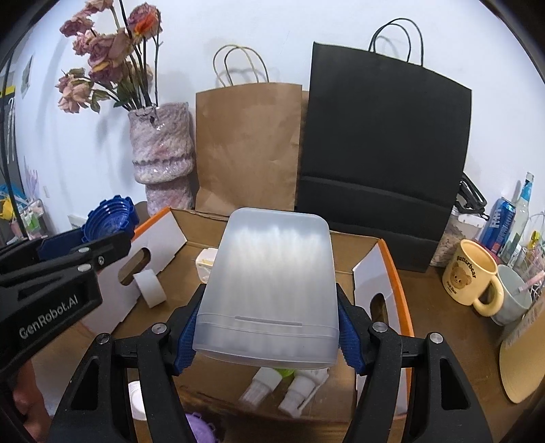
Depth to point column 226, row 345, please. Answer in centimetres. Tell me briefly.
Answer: About 7 cm.
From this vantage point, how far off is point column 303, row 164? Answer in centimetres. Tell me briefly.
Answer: Looks like 27 cm.
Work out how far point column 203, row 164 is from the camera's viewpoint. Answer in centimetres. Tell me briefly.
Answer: Point column 203, row 164 sits about 37 cm away.
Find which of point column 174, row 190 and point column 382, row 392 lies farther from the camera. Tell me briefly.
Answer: That's point column 174, row 190.
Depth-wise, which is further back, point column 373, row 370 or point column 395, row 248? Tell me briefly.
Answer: Probably point column 395, row 248.
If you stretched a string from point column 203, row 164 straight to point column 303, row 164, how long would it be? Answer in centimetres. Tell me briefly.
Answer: About 20 cm apart.
